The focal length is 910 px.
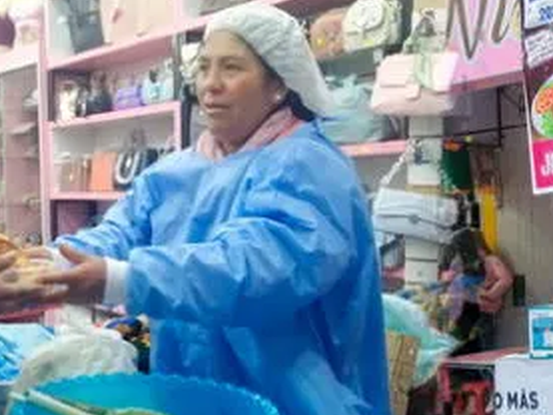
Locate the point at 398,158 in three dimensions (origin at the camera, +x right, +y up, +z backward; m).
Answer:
(0.67, 0.27, -4.95)

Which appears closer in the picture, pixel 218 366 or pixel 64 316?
pixel 218 366

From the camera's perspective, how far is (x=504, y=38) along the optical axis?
462cm

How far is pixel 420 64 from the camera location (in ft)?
15.2

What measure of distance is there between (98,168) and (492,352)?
3.07 metres

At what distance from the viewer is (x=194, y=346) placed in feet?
5.39

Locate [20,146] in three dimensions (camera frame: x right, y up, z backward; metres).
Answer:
(-2.11, 0.50, -7.73)

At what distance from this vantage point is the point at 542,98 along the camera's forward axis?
4.44 m

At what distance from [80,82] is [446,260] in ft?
10.7

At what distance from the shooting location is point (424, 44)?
15.4 feet

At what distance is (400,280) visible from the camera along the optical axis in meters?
5.16

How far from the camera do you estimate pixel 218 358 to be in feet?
5.30

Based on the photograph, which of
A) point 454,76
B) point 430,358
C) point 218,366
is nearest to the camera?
point 218,366

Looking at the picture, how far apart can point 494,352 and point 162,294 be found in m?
4.65

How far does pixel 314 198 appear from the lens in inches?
58.8

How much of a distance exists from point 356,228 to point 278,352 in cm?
26

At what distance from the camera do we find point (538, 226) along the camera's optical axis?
6.29 m

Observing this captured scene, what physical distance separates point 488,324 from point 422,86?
88.2 inches

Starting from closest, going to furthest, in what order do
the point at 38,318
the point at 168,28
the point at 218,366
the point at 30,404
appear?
the point at 30,404 < the point at 218,366 < the point at 38,318 < the point at 168,28

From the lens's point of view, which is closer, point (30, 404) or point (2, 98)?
point (30, 404)

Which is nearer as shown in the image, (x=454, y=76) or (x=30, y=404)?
(x=30, y=404)

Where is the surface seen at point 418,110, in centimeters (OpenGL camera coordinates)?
(73, 49, -461)

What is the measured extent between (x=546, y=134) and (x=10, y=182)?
4780mm
